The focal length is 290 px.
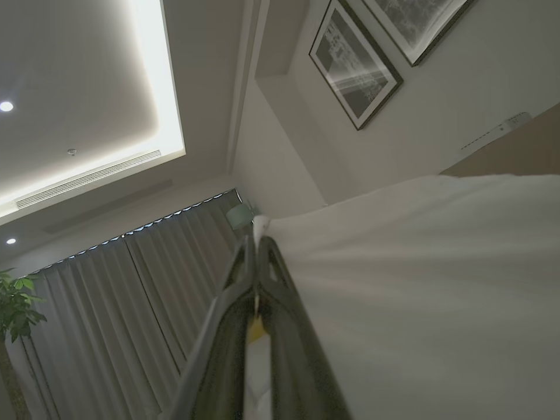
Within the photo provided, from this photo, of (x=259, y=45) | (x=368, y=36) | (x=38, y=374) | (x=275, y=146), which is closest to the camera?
(x=368, y=36)

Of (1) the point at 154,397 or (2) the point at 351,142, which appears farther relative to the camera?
(1) the point at 154,397

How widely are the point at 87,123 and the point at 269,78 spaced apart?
1.509 metres

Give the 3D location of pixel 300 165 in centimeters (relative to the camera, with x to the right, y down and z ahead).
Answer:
(14.3, -31.2, 205.2)

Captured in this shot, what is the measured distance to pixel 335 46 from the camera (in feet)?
5.536

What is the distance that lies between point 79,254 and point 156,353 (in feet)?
4.975

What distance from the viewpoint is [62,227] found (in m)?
3.041

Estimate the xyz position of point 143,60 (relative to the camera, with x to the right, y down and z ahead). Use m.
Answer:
(-0.969, -1.067, 1.955)

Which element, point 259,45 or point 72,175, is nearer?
point 259,45

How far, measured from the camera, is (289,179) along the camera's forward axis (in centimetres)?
229.9

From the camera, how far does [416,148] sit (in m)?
1.519

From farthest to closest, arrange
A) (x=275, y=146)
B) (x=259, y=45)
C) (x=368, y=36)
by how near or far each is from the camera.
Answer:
1. (x=275, y=146)
2. (x=259, y=45)
3. (x=368, y=36)

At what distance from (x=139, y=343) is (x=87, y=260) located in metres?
1.187

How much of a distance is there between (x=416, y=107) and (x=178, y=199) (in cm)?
301.3

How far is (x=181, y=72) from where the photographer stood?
81.09 inches

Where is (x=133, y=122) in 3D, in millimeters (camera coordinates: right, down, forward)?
(-1299, -778, 2430)

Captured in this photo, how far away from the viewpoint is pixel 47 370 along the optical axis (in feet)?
8.907

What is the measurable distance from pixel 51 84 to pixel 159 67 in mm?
723

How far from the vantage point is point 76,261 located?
3147 mm

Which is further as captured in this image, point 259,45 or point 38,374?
point 38,374

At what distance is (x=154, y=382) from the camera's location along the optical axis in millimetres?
2936

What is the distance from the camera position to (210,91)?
2378 millimetres

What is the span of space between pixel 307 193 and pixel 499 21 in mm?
1345
